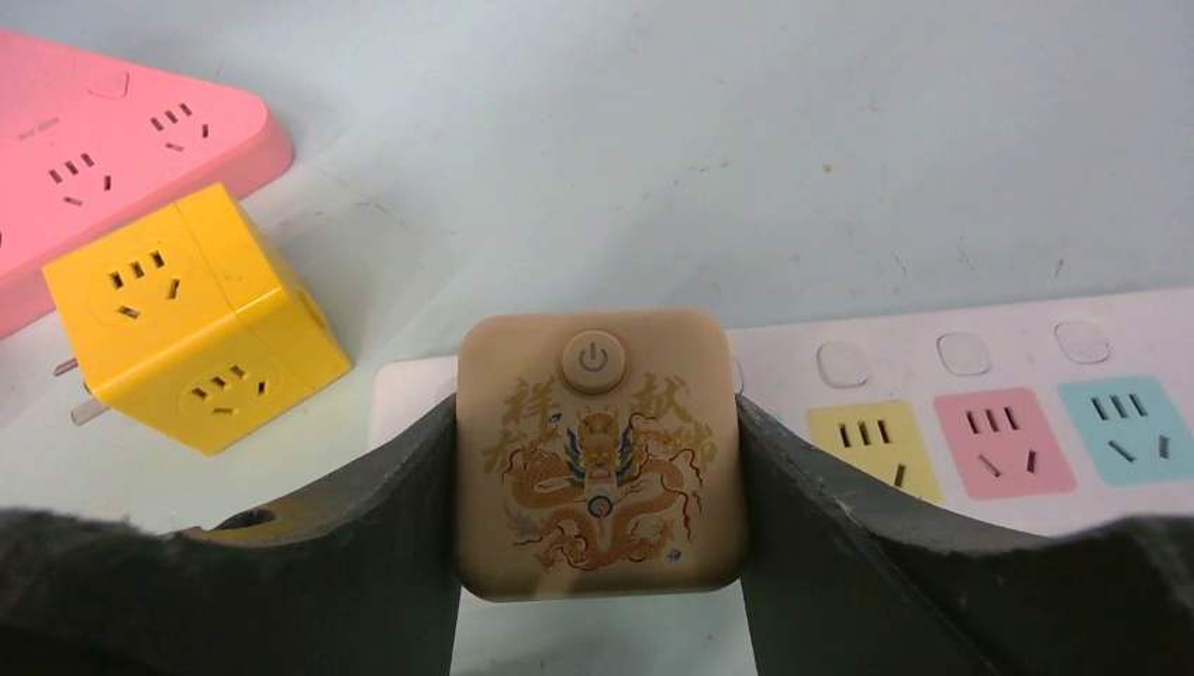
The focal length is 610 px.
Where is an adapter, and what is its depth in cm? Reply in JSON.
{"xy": [204, 345], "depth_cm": 17.9}
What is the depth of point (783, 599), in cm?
10.3
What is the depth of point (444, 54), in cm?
32.2
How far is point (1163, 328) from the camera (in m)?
0.223
